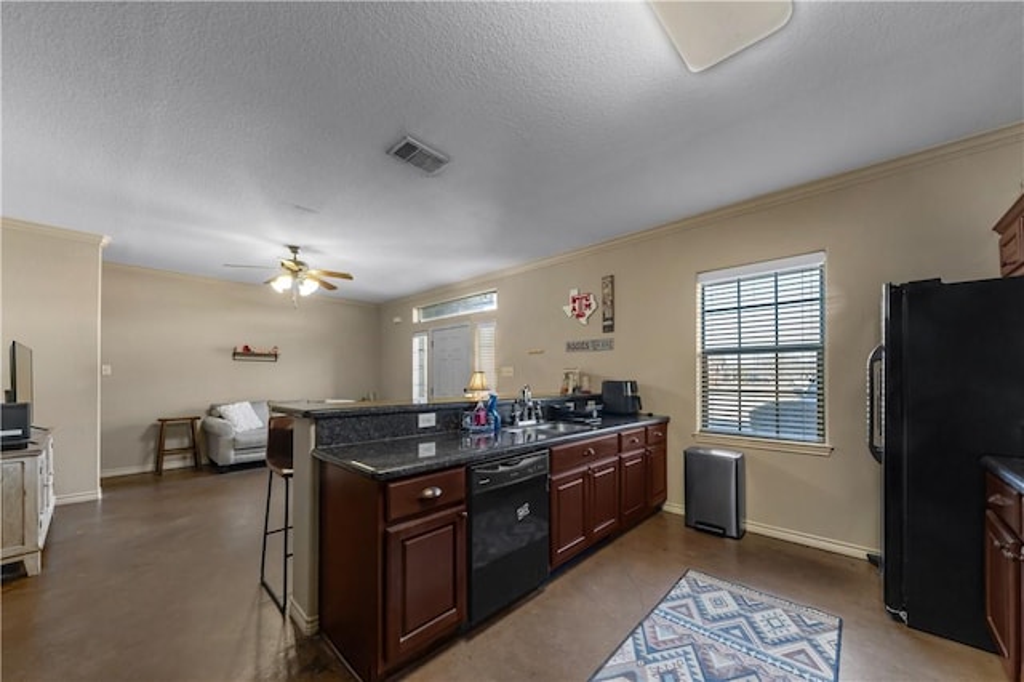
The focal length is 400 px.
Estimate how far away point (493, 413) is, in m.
2.79
